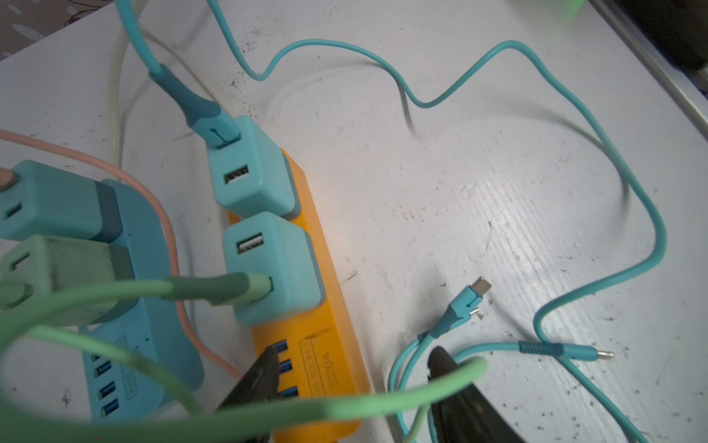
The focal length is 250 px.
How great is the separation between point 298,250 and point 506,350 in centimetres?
12.9

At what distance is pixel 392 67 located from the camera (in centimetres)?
19.9

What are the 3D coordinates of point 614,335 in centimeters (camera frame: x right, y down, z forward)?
(14.2, 6.0, 13.5)

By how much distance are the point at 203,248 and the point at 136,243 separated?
0.04 metres

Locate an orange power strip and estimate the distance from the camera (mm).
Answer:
(329,345), 131 mm

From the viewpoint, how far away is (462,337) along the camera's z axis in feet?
0.48

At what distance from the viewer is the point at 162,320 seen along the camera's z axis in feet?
0.54

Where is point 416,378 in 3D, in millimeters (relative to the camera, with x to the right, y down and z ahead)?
(38, 89, 146)

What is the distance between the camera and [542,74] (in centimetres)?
17.3

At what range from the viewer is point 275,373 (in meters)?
0.09

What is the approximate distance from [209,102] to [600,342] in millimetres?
222

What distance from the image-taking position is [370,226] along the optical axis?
17.4 centimetres

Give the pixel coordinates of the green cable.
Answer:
(134, 286)

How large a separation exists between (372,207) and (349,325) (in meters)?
0.07

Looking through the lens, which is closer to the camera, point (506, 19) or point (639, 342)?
point (639, 342)

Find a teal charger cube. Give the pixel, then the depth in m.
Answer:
(276, 253), 0.100 m

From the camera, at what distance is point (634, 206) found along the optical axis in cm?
14.7

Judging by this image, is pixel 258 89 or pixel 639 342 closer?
pixel 639 342

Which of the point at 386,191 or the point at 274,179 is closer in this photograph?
the point at 274,179

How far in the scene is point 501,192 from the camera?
163mm
